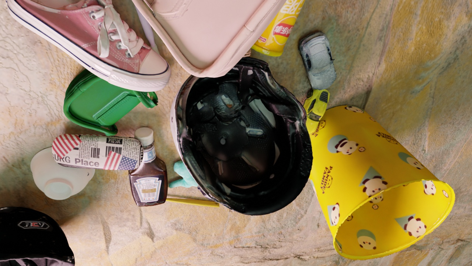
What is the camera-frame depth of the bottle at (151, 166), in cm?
71.1
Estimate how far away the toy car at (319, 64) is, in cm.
63.8
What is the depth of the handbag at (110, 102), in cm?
57.5
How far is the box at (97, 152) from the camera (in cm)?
63.2
